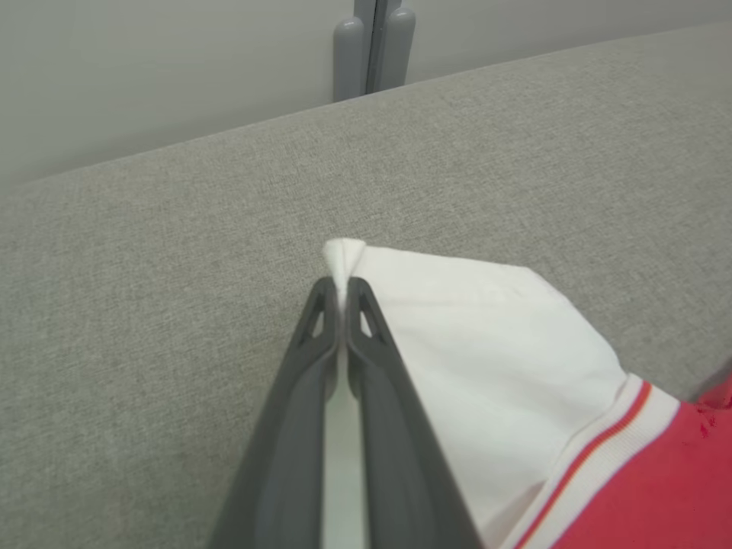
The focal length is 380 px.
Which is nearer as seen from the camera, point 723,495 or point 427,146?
point 723,495

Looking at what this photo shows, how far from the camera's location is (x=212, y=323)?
16.0cm

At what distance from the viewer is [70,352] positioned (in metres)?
0.15

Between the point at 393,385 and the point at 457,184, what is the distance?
149mm

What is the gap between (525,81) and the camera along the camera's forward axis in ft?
0.80

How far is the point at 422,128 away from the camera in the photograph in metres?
0.22

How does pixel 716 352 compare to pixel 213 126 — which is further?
pixel 213 126

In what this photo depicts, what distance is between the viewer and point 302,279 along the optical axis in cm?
17.0

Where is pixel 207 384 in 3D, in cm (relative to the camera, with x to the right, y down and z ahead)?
(-6.4, 4.4, 14.9)

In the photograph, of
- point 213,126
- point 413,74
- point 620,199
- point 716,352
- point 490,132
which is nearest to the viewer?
point 716,352

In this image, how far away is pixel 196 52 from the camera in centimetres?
40.4

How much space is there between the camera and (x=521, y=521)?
12.8cm

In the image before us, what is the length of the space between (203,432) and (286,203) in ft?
0.36

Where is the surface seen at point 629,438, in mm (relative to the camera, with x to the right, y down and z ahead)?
(97, 60, 140)

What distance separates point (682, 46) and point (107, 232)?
406mm

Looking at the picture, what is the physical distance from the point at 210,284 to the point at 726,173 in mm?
281

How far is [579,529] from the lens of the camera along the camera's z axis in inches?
5.08

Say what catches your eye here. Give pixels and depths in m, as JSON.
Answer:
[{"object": "grey post", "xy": [373, 46], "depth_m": 0.487}]
